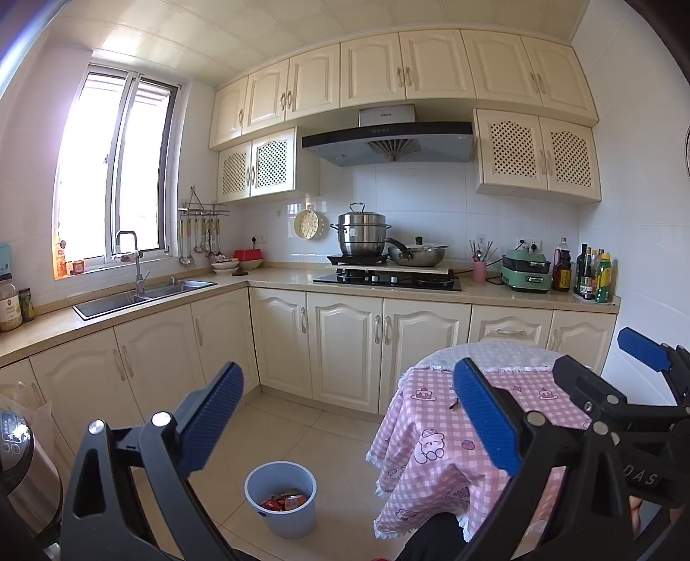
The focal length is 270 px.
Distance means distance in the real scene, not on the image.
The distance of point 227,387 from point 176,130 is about 2.2m.
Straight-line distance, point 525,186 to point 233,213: 2.1m.
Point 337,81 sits 1.2m from the camera.
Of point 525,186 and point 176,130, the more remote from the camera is point 176,130.
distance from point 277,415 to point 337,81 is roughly 2.0m
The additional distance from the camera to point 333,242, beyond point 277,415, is 0.4m.
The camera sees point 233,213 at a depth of 2.0m.
